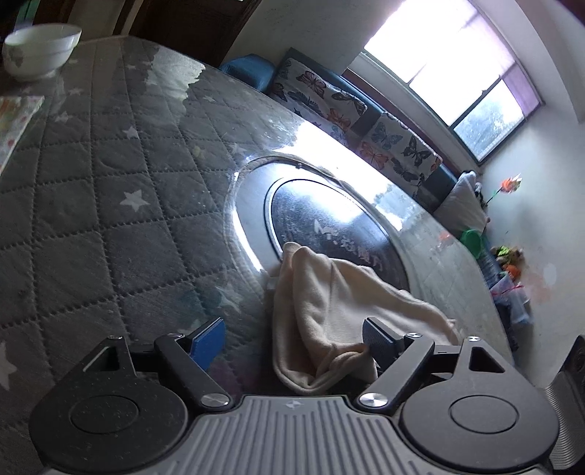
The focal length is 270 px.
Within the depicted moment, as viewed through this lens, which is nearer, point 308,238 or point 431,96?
point 308,238

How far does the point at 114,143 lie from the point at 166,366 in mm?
232

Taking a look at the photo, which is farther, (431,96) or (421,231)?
(431,96)

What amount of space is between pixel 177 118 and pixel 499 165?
3310 millimetres

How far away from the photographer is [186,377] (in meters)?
0.071

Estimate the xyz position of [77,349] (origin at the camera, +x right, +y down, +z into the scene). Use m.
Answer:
(-0.119, 0.051, 0.107)

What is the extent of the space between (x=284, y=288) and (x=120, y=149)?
20.0 cm

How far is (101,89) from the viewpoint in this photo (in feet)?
0.756

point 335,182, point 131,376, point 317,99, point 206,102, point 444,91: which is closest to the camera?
point 131,376

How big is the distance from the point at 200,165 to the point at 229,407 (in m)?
0.248

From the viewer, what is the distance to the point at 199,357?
0.100 m

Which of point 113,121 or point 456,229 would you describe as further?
point 456,229

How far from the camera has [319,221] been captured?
32.8 centimetres

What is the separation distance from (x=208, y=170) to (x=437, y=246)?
513 mm

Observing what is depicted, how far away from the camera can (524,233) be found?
6.071ft

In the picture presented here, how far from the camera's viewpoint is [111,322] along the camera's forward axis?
0.129 m

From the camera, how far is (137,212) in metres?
0.182

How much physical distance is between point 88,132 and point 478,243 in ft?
8.118

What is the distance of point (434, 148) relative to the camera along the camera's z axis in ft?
7.684

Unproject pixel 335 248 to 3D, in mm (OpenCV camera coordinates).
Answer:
(46, -9, 312)

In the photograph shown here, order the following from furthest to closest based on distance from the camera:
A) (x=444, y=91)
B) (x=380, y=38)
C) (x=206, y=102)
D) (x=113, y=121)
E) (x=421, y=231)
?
1. (x=444, y=91)
2. (x=380, y=38)
3. (x=421, y=231)
4. (x=206, y=102)
5. (x=113, y=121)

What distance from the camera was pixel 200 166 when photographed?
256mm

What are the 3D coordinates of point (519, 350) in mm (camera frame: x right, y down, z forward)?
(1768, 749, 1501)
